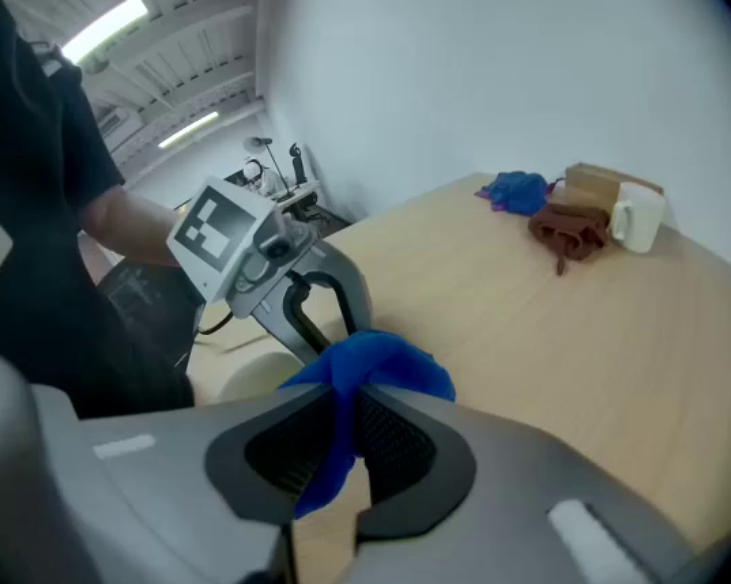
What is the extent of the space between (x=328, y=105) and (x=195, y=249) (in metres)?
1.88

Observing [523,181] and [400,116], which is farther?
[400,116]

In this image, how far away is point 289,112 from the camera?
209.6 centimetres

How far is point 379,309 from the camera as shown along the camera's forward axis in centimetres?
29.4

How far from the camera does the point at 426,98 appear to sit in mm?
634

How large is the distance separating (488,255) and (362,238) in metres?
0.27

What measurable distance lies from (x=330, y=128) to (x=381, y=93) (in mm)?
924

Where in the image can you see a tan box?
(602,189)

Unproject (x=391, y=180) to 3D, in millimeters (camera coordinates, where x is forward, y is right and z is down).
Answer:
(1247, 180, -730)

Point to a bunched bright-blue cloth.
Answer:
(370, 366)

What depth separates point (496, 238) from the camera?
33.7 cm

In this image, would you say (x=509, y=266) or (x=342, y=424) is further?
(x=509, y=266)

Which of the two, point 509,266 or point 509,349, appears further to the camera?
point 509,266

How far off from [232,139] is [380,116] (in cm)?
414.7

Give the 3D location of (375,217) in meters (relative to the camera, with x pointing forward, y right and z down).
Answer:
(0.558, 0.029, -0.210)

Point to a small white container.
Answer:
(636,219)

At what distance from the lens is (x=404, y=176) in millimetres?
1099

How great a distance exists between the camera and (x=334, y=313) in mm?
314

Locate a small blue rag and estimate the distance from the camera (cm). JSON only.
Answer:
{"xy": [513, 189], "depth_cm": 37.4}

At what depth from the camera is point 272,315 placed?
0.557 feet

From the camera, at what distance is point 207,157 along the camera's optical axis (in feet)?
9.90
